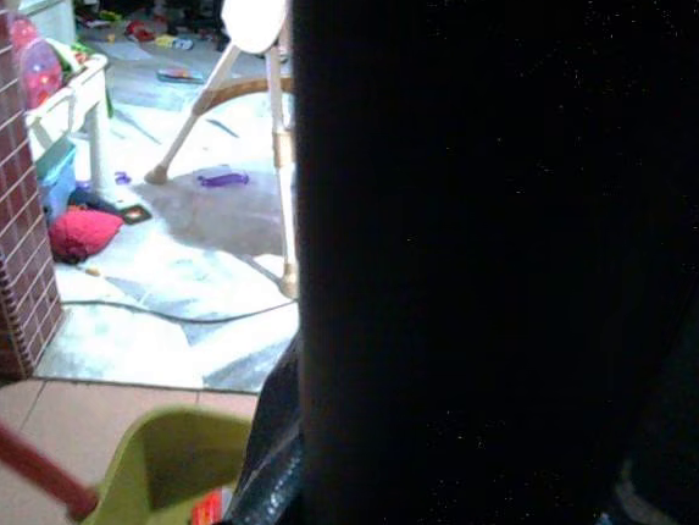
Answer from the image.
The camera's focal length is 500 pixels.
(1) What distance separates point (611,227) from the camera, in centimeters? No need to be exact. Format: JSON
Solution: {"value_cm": 5}
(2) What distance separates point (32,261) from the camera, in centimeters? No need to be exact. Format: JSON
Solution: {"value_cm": 85}
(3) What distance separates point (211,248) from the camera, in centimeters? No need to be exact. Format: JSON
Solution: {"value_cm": 126}
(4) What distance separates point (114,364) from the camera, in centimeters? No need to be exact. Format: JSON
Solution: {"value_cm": 95}
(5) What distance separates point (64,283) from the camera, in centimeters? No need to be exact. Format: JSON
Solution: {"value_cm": 108}
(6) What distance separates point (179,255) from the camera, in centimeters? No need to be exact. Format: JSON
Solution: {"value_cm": 121}
